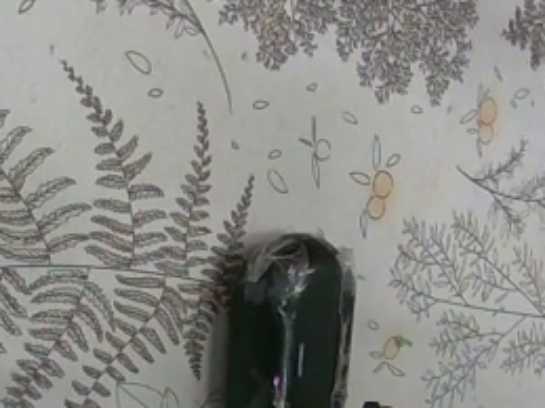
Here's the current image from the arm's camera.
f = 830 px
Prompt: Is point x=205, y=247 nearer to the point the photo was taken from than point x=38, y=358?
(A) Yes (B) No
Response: B

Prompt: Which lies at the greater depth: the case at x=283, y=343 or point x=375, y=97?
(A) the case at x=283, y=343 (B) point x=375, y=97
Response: B

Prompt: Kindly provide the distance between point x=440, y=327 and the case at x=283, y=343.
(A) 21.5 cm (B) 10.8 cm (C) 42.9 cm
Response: B

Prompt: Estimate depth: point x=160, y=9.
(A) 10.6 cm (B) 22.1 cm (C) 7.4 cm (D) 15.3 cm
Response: B

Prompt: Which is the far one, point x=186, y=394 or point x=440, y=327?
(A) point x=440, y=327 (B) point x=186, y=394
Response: A

